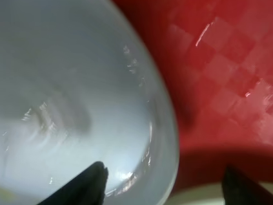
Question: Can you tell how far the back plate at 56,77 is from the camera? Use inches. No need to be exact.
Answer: 5

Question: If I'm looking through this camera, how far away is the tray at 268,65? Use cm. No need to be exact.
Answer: 9

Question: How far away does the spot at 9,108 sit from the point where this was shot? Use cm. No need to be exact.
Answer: 13

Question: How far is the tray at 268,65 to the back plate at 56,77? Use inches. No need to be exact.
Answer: 4

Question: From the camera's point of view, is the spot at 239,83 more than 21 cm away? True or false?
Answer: False

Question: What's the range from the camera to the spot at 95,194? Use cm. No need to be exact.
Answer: 9

